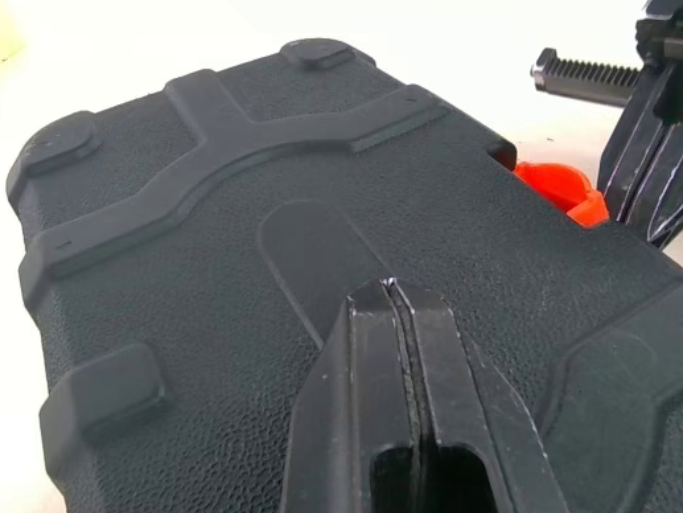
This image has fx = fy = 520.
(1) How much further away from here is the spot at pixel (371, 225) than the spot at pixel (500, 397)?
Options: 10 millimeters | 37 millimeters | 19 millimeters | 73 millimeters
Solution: 73 millimeters
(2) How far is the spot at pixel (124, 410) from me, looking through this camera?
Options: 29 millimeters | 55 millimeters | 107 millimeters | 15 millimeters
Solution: 107 millimeters
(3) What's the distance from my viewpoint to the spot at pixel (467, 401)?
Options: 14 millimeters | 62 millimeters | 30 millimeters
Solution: 62 millimeters
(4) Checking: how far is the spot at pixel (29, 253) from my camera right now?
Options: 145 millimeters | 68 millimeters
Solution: 145 millimeters
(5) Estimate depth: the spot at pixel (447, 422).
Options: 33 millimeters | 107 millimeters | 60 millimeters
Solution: 60 millimeters
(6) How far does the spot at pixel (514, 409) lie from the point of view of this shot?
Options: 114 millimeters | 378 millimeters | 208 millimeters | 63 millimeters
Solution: 63 millimeters
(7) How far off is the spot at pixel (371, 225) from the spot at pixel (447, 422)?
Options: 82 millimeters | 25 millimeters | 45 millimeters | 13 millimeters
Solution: 82 millimeters
